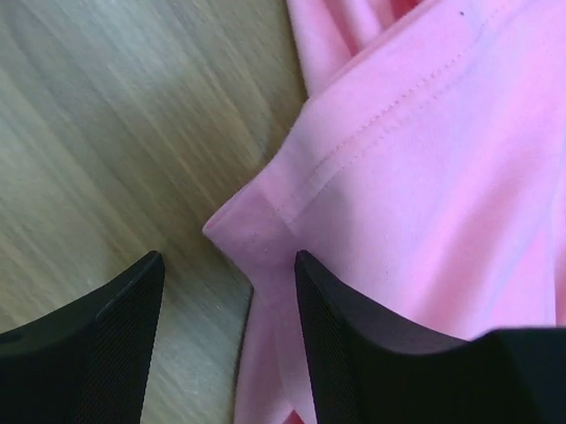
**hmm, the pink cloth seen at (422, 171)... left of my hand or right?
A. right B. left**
A

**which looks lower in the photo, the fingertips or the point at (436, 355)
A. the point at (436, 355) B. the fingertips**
A

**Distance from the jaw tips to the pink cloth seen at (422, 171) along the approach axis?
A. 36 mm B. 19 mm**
B

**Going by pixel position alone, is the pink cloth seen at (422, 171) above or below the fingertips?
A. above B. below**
A

